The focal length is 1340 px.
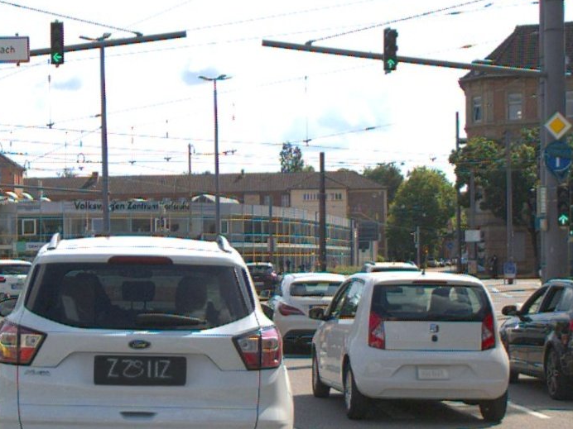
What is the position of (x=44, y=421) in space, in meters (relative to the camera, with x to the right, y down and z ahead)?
(-1.26, 1.03, 6.88)

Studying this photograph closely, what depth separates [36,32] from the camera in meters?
26.7

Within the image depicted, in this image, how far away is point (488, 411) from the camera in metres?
14.6

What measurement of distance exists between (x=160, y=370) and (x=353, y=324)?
729 centimetres

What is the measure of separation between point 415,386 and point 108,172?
63366 millimetres

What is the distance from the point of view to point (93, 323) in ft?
23.0

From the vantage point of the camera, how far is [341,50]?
28.3 meters

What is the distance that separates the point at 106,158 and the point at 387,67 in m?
48.7

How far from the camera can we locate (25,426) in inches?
271

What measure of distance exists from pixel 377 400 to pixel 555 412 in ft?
6.93

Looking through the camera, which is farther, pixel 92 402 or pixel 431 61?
pixel 431 61

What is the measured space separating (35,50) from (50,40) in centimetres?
47

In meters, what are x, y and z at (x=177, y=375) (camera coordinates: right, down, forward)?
(-0.57, 0.81, 6.99)

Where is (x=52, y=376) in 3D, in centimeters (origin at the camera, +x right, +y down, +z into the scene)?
(-122, 81, 691)

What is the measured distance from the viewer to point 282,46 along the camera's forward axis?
91.9 ft

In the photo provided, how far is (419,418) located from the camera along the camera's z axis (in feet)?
45.4

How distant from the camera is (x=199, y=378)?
692cm

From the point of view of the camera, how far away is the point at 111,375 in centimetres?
693

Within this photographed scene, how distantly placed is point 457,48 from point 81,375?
24.6 meters
